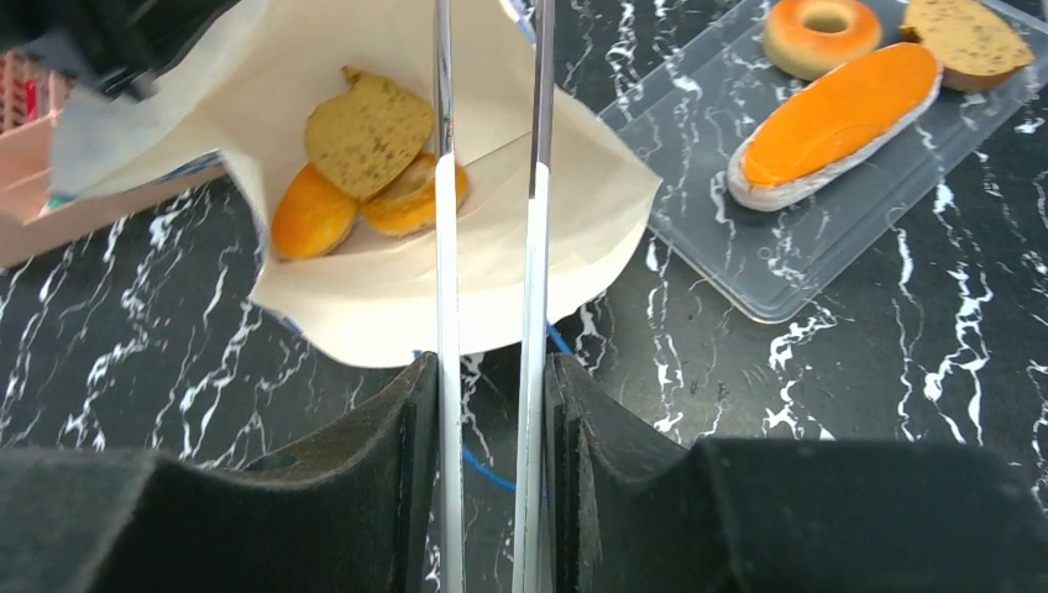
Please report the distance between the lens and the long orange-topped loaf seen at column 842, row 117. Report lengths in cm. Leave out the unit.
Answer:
42.3
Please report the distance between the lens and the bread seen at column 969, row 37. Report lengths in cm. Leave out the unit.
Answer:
45.2
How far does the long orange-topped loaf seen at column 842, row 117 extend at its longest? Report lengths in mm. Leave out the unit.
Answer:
204
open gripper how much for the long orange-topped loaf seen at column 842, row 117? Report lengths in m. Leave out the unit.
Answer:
0.076
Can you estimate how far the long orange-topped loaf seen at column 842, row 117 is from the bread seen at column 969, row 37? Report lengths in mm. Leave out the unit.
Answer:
151
